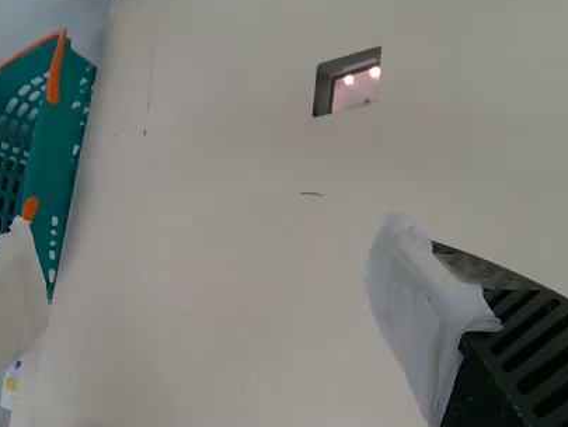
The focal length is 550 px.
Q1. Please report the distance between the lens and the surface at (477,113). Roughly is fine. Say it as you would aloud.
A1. four hundred four millimetres

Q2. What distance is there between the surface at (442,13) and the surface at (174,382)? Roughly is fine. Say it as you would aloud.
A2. three hundred eighty-nine millimetres

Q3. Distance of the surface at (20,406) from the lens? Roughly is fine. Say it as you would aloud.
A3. eight hundred millimetres

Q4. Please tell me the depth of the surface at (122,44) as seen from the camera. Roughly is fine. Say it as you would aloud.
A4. seven hundred nineteen millimetres

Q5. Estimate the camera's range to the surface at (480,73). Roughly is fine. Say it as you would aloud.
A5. four hundred twelve millimetres

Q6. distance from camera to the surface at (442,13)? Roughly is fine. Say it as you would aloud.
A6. four hundred forty-three millimetres

